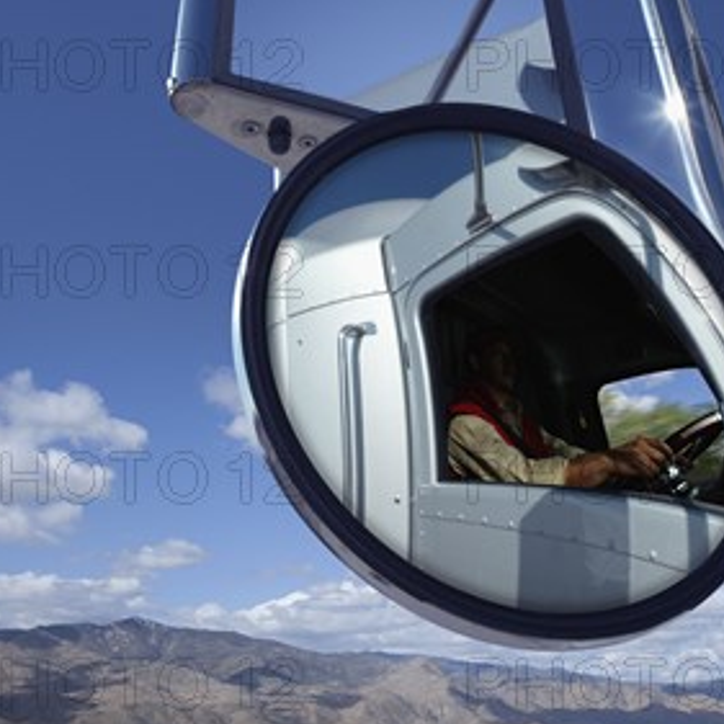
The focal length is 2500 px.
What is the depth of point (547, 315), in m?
0.947
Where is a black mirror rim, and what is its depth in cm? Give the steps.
Location: (385, 557)
Opposite edges: (297, 166), (694, 604)
Span in the image = sqrt((694 - 297)**2 + (604 - 166)**2) = 591 px
True span ~ 20.5 cm
Distance from the camera = focal length * true span / span in the image = 2500 * 20.5 / 591 = 86.7 cm
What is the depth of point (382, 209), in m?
0.916
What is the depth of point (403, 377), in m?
0.870
